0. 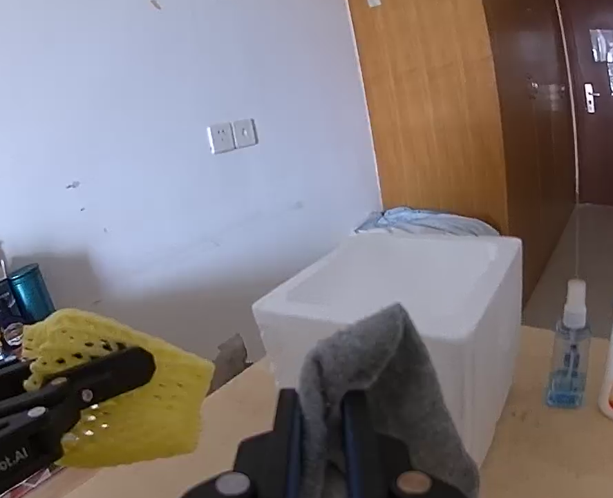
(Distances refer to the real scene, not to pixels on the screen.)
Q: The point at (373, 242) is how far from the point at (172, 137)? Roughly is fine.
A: 35 in
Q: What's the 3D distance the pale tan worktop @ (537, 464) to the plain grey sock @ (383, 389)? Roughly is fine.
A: 11 in
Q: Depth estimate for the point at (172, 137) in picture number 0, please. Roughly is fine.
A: 44 in
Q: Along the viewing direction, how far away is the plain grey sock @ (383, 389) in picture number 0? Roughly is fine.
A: 5 in
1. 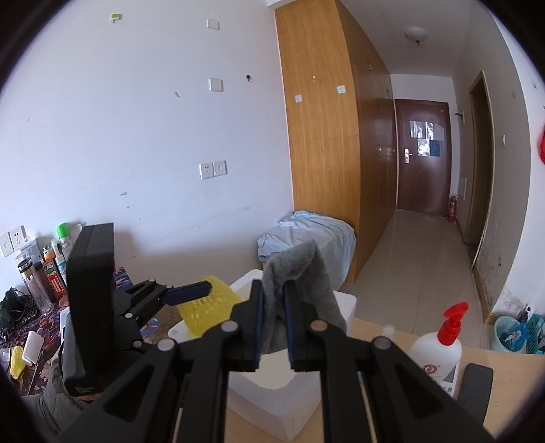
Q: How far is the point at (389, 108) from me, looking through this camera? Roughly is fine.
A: 91 in
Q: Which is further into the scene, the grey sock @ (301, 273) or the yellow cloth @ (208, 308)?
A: the yellow cloth
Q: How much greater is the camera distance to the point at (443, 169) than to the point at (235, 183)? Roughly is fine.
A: 51 in
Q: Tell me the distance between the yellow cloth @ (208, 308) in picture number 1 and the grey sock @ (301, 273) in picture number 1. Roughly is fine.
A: 6 in
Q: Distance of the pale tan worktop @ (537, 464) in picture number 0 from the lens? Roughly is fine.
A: 11 in
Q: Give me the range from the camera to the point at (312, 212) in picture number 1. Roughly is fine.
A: 67 in
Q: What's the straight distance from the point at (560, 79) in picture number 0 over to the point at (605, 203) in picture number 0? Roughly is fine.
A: 52 in
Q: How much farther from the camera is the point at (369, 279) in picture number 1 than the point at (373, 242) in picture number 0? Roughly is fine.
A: 49 in
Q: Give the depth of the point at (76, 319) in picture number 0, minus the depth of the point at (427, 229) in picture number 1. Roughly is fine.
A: -89 in
